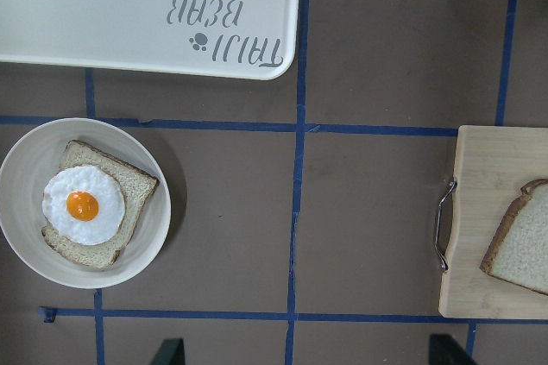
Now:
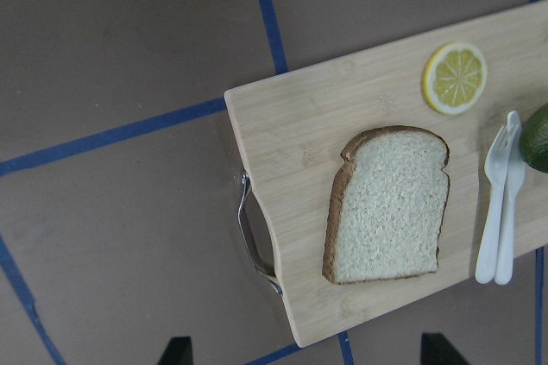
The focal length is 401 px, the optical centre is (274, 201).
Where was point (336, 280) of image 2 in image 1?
[491, 273]
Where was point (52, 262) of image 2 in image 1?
[320, 192]
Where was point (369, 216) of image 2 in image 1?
[529, 236]
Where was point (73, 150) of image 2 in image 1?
[363, 131]
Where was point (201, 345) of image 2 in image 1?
[377, 286]
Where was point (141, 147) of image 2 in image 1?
[399, 141]
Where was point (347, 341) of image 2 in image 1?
[474, 332]
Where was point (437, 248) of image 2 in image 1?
out of view
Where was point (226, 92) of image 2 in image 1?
[462, 126]
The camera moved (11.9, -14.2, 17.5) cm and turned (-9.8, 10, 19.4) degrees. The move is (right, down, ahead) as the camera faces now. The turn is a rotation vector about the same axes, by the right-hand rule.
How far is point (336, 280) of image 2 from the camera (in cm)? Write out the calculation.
Match in image 1: (491, 273)
Lens distortion: small
Without the rotation = (491, 273) rotated by (9.8, -10, -19.4) degrees = (408, 143)
Parallax in y = 143 - 280 = -137 px
Pixels from centre = 143 - 201 = -58 px
Depth = (focal length * move down - pixels from centre * move ahead) / parallax = (401 * (-14.2) - (-58) * 17.5) / (-137) = (-5694.2 - (-1015)) / (-137) = -4679.2 / (-137) = 34.2 cm
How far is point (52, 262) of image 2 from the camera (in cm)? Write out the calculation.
Match in image 1: (320, 192)
Lens distortion: small
Without the rotation = (320, 192) rotated by (9.8, -10, -19.4) degrees = (234, 120)
Parallax in x = 234 - 52 = 182 px
Pixels from centre = 234 - 274 = -40 px
Depth = (focal length * move right - pixels from centre * move ahead) / parallax = (401 * 11.9 - (-40) * 17.5) / 182 = (4771.9 - (-700)) / 182 = 5471.9 / 182 = 30.1 cm
